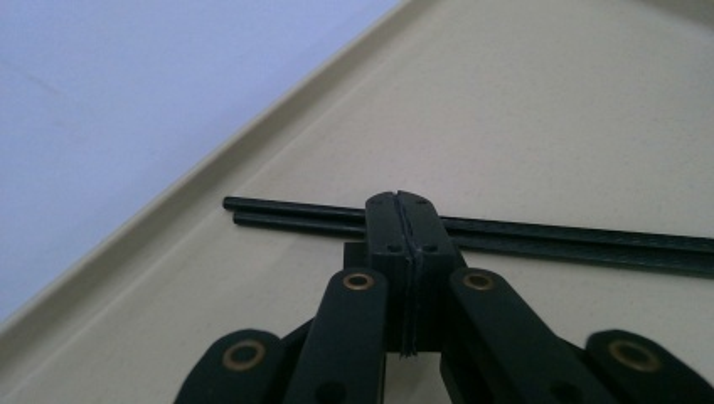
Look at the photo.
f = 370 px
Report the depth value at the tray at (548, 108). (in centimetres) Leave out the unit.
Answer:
13.8
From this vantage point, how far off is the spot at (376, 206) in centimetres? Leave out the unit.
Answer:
9.1
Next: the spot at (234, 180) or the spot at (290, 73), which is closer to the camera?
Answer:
spot at (234, 180)
